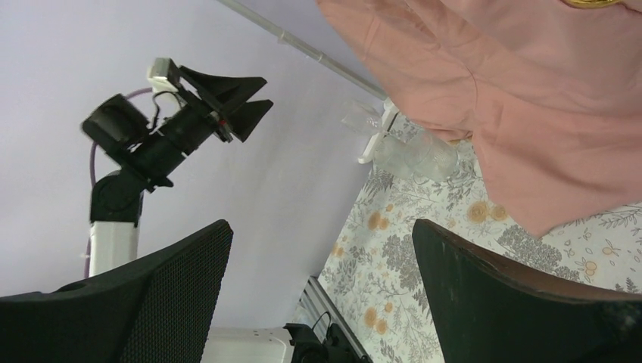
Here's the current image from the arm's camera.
[request] depth of the point at column 562, row 84
(in centimetres) Answer in JSON.
[reply] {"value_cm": 34.5}
[request] depth of the point at column 347, row 172
(in centimetres) Answer in JSON.
[reply] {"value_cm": 91.3}
[request] depth of the point at column 327, row 198
(in centimetres) Answer in JSON.
[reply] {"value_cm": 90.8}
[request] depth of the point at column 39, row 97
(in centimetres) Answer in JSON.
[reply] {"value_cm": 64.7}
[request] depth of the point at column 559, row 272
(in centimetres) Answer in JSON.
[reply] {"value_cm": 40.2}
